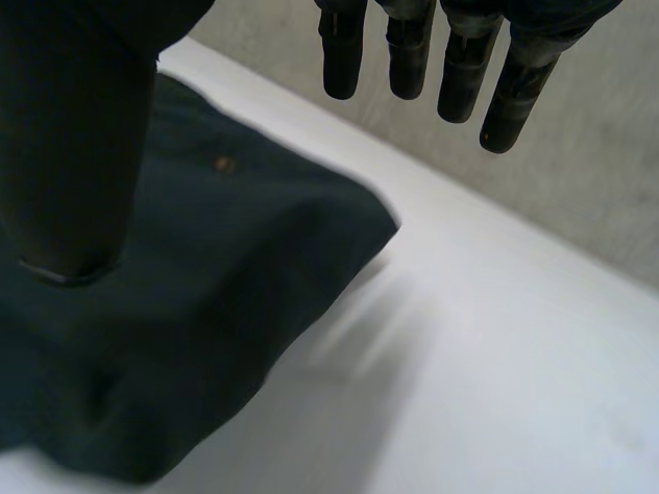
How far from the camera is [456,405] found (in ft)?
0.78

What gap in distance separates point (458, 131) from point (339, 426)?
54.3 cm

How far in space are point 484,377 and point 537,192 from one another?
42.8cm

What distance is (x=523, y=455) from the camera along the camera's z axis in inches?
8.87

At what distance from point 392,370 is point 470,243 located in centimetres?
25.5

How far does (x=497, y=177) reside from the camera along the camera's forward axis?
62.5cm

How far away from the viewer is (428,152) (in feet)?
2.18

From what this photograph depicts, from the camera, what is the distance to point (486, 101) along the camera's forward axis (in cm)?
59.8

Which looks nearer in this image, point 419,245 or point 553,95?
point 419,245

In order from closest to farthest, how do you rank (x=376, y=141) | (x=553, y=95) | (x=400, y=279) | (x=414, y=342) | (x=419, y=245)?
1. (x=414, y=342)
2. (x=400, y=279)
3. (x=419, y=245)
4. (x=553, y=95)
5. (x=376, y=141)

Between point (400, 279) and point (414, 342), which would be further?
point (400, 279)

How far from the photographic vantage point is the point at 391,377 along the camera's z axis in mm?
237

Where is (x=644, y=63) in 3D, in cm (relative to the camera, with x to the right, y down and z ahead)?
(38.9, -22.7, 50.4)

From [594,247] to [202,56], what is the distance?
709 mm

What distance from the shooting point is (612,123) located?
21.14 inches

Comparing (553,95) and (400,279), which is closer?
(400,279)

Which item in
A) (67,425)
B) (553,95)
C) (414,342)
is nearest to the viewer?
(67,425)

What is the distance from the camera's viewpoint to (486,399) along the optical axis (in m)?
0.25

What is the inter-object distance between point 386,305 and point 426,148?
43.5 cm

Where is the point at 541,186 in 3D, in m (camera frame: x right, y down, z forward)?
(0.310, -0.089, 0.600)

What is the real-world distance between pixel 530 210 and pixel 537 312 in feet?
0.96

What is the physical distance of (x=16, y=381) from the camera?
0.16 m

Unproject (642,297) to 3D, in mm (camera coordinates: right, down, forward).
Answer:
(406, 66, 531)
